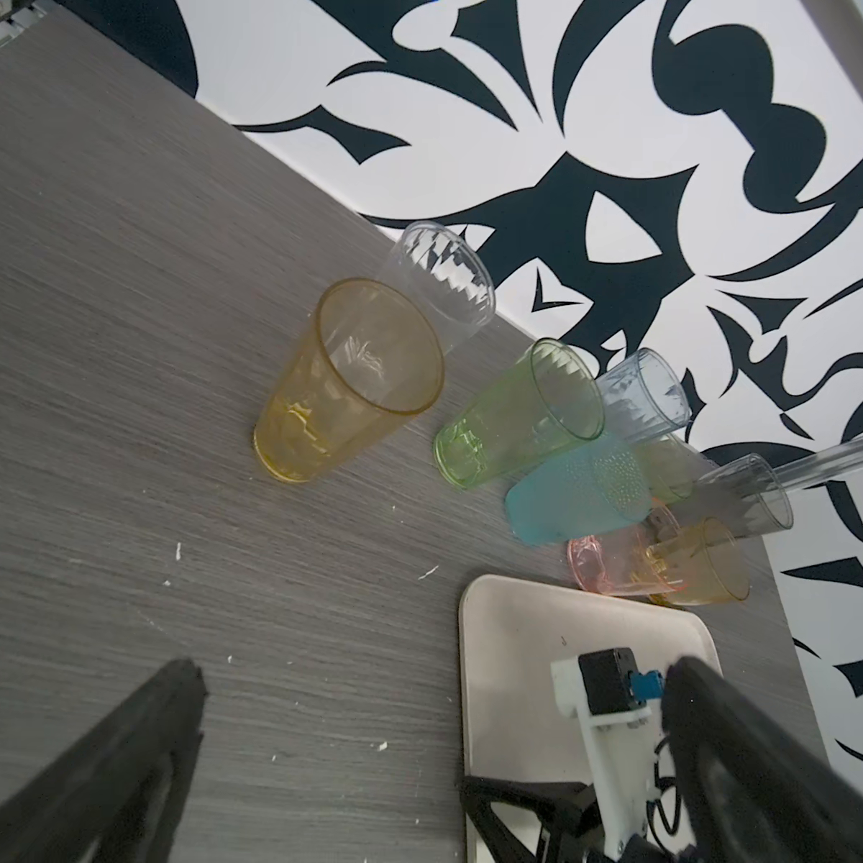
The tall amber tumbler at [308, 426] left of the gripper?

Yes

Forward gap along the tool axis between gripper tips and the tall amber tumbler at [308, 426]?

Roughly 0.189 meters

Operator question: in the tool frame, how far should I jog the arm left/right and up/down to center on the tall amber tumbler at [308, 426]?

Left 0.068 meters, down 0.046 meters

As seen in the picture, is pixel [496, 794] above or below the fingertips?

Below

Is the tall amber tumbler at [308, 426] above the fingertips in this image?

Yes

